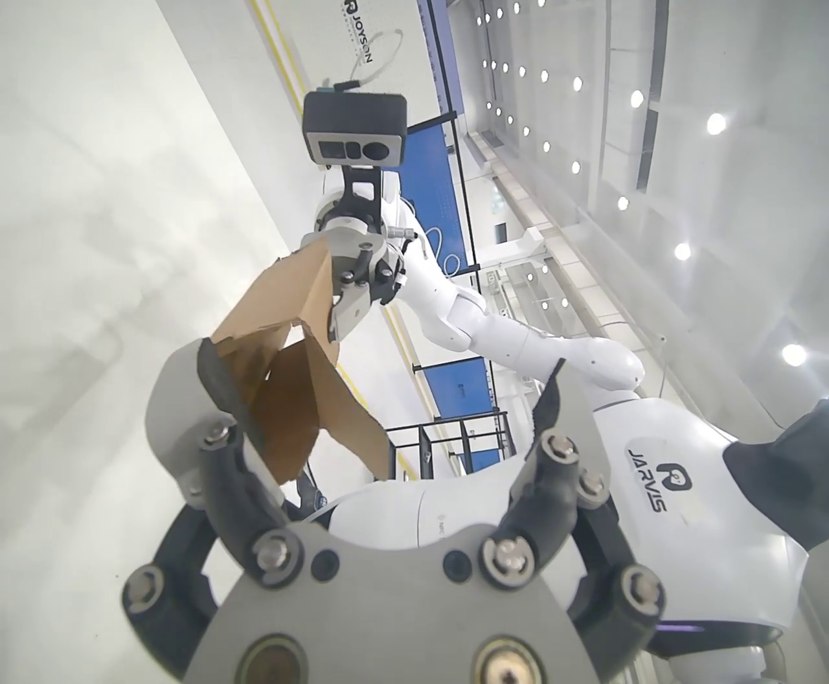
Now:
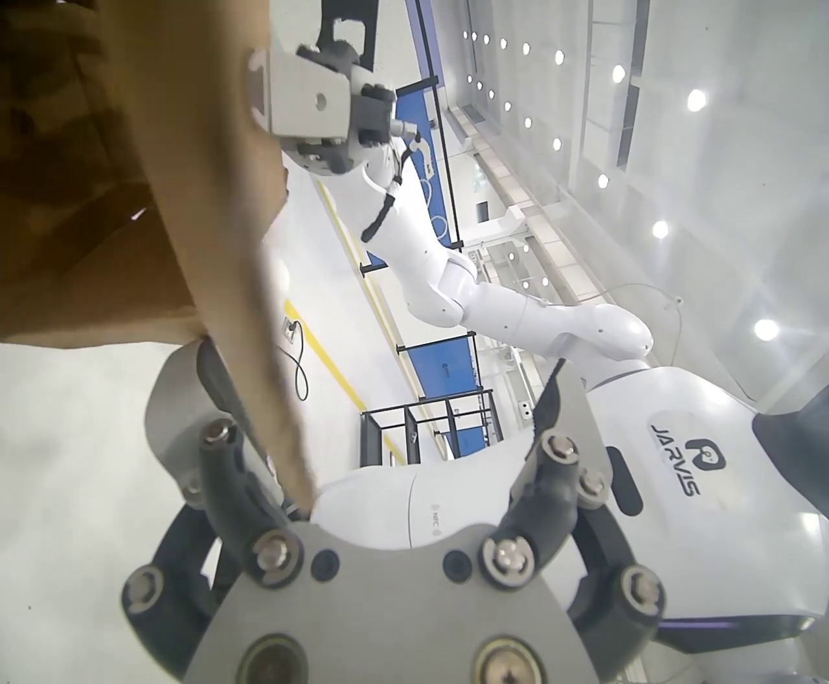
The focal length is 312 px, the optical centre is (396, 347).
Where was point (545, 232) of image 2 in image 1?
[564, 254]
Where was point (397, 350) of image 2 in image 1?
[413, 369]
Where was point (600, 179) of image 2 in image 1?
[620, 201]
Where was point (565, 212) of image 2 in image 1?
[584, 234]
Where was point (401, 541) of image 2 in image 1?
[404, 545]
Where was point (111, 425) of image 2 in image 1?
hidden
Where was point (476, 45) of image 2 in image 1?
[496, 73]
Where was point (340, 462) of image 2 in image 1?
[356, 478]
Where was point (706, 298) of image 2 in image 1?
[730, 321]
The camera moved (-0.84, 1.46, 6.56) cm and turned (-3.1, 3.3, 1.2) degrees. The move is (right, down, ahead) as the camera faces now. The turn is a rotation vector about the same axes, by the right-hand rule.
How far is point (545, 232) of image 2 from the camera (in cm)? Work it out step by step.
Same point in image 1: (564, 254)
Lens distortion: small
With the camera's turn undone = (564, 254) rotated by (3.1, -3.3, -1.2) degrees = (542, 235)
Disparity in x = 542 - 545 = -3 px, too small to triangulate
Depth by eye ~ 540.7 cm
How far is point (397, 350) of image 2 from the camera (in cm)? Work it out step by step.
Same point in image 1: (413, 369)
Lens distortion: small
With the camera's turn undone = (413, 369) rotated by (3.1, -3.3, -1.2) degrees = (395, 352)
Disparity in x = 395 - 397 = -2 px, too small to triangulate
Depth by eye ~ 426.7 cm
